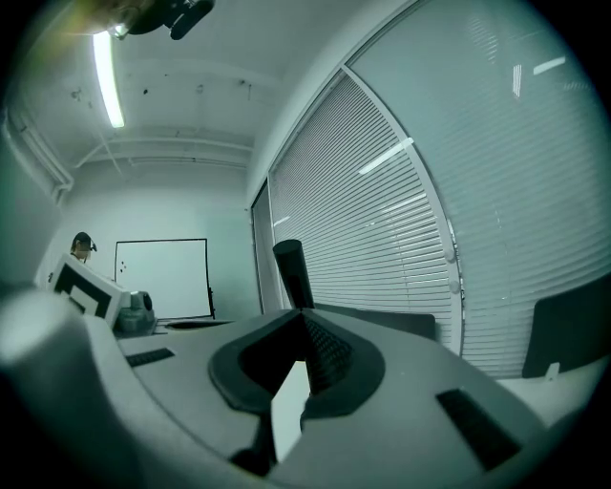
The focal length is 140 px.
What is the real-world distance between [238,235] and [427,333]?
2.31 meters

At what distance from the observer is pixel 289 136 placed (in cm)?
108.5

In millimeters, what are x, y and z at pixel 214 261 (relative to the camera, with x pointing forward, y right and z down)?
(1851, -1310, 272)

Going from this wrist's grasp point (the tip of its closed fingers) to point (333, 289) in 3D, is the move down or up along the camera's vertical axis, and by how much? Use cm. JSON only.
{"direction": "down", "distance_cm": 20.7}

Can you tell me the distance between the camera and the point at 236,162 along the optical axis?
2.35 meters

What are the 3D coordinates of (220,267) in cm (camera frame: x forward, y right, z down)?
(186.3, -122.6, 36.7)

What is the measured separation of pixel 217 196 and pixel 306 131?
188.8cm

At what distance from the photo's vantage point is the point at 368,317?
526 mm

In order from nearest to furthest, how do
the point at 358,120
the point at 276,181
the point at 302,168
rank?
the point at 358,120
the point at 302,168
the point at 276,181

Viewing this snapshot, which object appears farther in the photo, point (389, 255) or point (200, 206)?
point (200, 206)

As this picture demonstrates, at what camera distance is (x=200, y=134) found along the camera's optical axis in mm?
1743

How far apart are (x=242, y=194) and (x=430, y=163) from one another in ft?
8.35

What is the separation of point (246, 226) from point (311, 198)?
1.64m

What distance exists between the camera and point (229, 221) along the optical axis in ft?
6.89

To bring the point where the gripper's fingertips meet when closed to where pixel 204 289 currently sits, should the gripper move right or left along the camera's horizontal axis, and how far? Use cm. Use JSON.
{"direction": "left", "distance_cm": 109.7}

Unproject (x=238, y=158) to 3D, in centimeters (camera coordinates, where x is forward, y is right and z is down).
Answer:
(228.1, -124.3, -154.2)

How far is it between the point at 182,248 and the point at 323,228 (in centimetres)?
155.7

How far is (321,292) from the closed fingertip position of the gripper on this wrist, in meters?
0.78

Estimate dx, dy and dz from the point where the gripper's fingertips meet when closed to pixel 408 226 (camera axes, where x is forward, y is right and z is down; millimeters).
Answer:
(334, 362, -107)

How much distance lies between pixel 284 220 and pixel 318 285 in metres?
0.64

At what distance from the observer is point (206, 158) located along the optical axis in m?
2.07

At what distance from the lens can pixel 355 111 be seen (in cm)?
56.1

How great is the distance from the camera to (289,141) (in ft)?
3.69

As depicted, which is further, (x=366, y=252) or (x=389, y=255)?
(x=366, y=252)

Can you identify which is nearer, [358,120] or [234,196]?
[358,120]

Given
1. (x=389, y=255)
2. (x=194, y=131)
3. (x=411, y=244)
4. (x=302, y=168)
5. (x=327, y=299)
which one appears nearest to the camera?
(x=411, y=244)

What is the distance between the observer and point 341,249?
0.71m
